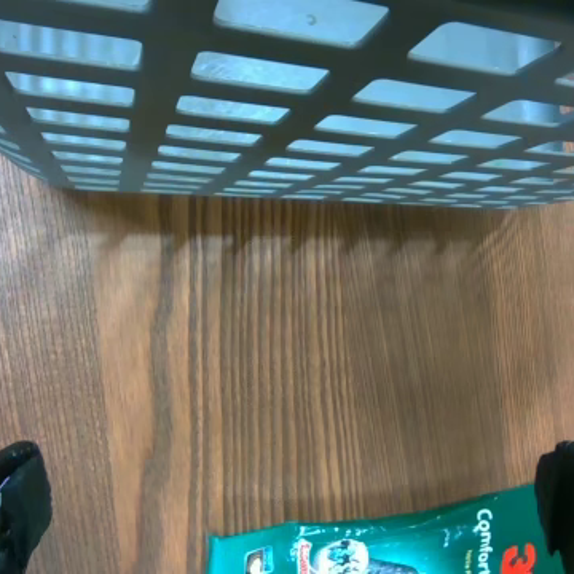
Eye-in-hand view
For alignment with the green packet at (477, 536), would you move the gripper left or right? Right, judging by the image.
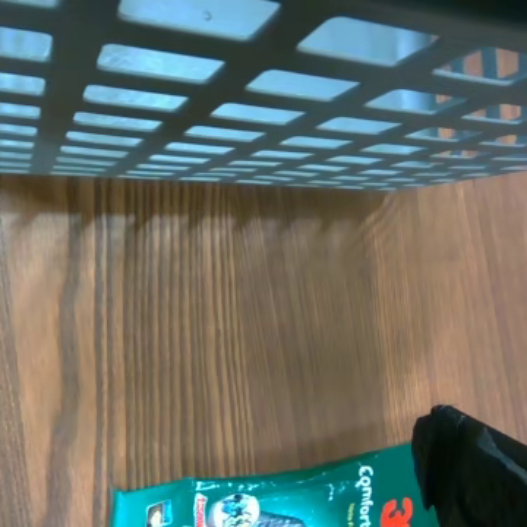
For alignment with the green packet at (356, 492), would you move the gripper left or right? Right, judging by the image.
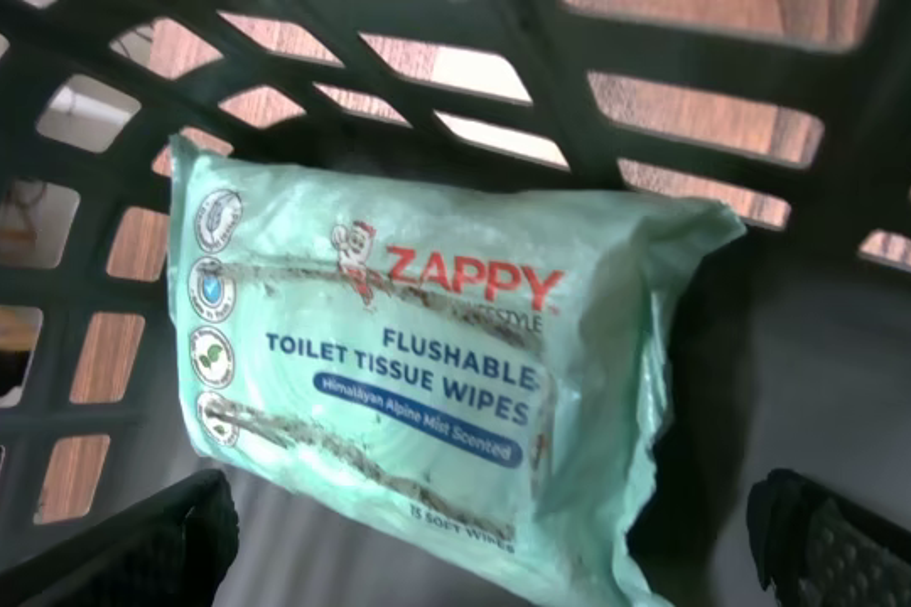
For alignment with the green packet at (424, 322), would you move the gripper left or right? Left, judging by the image.
